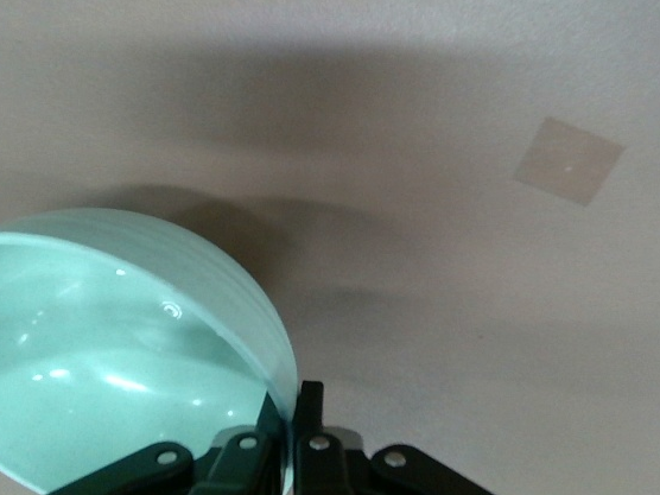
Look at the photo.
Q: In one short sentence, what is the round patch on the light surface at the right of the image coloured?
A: The patch is square rather than round, and it is tan.
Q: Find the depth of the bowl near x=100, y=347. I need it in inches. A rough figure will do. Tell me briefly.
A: 7 in from the camera.
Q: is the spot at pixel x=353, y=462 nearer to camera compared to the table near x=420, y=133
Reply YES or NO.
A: YES
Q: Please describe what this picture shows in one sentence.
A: A black gripper grasps the rim of a shiny pale green bowl above a plain light-coloured surface, on which there are soft shadows and a tan square patch.
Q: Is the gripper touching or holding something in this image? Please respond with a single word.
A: Yes
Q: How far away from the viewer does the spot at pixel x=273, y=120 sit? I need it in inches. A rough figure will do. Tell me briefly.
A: About 6 in from the camera.
